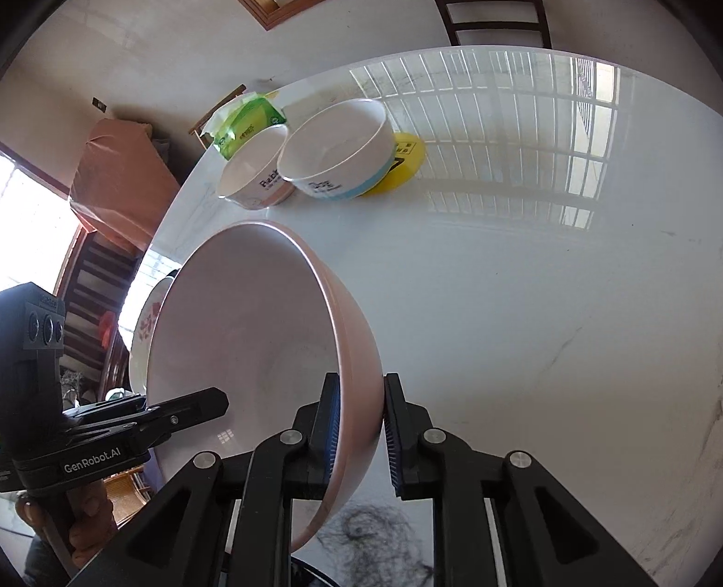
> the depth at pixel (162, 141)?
Estimated at 162.7 cm.
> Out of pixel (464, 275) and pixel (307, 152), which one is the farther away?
Pixel (307, 152) is more distant.
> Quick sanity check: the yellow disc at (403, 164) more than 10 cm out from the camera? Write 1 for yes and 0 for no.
1
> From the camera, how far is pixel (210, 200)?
About 44.6 cm.
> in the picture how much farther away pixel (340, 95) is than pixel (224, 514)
Looks like 33.4 cm.
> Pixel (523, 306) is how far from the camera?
It's roughly 16.4 cm from the lens.
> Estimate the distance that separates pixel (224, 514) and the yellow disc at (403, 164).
The distance is about 28.5 cm.
